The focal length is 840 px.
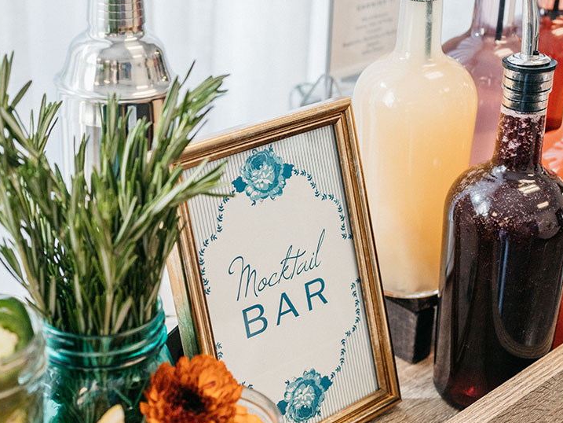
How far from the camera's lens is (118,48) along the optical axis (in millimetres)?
507

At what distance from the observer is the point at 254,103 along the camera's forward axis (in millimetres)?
1060

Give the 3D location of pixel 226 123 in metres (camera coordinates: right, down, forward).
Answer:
(-0.07, -0.11, 1.07)

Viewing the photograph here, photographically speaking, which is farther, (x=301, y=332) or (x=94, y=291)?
(x=301, y=332)

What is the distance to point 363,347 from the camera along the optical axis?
58 cm

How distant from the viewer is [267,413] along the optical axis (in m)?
0.42

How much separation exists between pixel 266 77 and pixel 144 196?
0.67 m

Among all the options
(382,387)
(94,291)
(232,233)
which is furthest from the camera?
(382,387)

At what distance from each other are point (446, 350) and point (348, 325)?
0.08 m

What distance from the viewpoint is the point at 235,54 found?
40.8 inches

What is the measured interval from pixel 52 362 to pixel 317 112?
225mm

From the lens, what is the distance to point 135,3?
1.65 feet

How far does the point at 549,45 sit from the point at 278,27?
42cm

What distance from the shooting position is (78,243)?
15.3 inches

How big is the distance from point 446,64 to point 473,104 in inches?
1.4

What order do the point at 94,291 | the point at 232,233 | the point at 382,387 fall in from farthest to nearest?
1. the point at 382,387
2. the point at 232,233
3. the point at 94,291

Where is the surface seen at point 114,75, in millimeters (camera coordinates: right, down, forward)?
(-102, -83, 502)

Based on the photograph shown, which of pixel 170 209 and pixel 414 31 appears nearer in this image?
pixel 170 209

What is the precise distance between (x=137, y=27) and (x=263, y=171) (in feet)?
0.39

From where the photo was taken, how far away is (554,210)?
0.54 metres

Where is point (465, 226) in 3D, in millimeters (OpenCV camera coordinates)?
(119, 10, 555)

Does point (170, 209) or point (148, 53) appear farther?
point (148, 53)

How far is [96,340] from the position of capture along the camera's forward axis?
40cm
